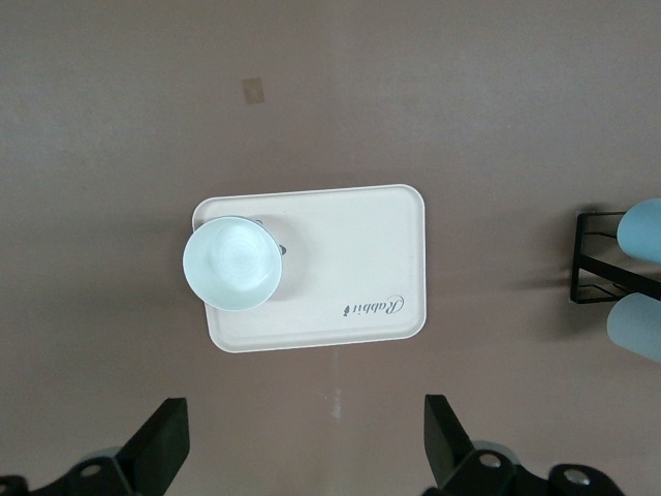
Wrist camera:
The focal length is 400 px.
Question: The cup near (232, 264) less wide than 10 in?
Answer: Yes.

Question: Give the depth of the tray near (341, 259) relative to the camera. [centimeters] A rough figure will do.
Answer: 55

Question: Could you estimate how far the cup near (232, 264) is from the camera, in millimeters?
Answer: 526

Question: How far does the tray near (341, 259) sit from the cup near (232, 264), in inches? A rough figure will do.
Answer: 6

